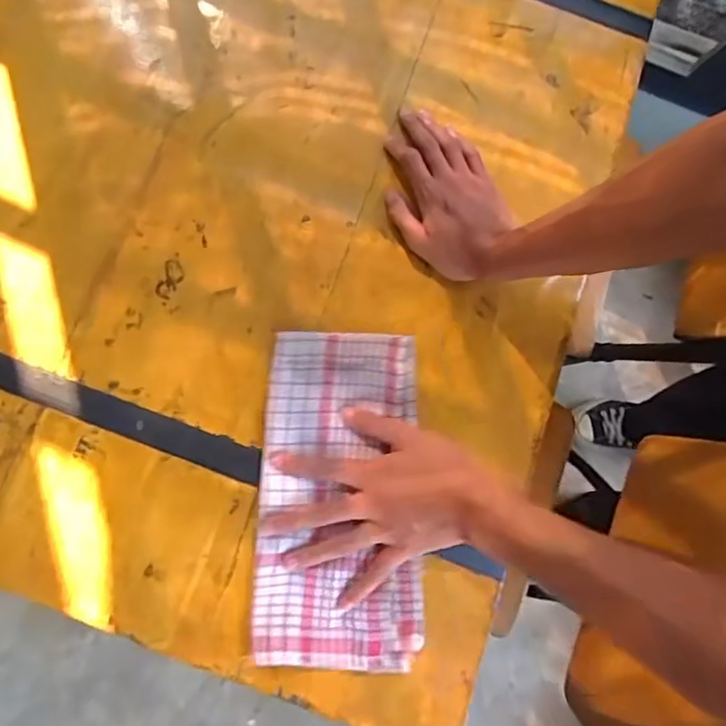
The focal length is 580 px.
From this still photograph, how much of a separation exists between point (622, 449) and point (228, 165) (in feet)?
3.659

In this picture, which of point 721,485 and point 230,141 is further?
point 721,485

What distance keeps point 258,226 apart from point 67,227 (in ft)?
0.604

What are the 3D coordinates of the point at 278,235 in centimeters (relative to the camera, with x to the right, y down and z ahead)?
(-8.4, -12.9, 55.2)

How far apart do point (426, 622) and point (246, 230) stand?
0.389 metres

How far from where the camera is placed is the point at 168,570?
532mm

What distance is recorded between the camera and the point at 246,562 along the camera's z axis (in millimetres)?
543

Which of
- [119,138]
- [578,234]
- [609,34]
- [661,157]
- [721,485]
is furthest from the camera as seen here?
[721,485]

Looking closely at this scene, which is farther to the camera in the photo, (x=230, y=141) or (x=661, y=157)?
(x=230, y=141)

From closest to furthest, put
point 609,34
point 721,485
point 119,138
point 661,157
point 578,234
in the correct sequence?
point 661,157 < point 578,234 < point 119,138 < point 609,34 < point 721,485

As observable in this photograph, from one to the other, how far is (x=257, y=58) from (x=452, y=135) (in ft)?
0.712

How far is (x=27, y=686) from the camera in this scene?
122.2cm

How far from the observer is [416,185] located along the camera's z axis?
0.534 meters

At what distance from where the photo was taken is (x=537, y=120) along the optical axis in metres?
0.579

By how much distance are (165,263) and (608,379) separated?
1124 millimetres

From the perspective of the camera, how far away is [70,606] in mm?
526

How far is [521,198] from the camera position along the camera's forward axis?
60.2cm

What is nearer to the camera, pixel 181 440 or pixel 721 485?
pixel 181 440

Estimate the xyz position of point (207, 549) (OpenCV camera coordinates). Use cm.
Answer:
(-13.7, 15.5, 53.8)

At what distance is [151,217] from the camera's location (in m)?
0.535

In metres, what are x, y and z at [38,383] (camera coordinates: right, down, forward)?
(-0.297, 0.014, 0.526)

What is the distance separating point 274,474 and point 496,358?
233mm

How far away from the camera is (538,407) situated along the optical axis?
0.569m
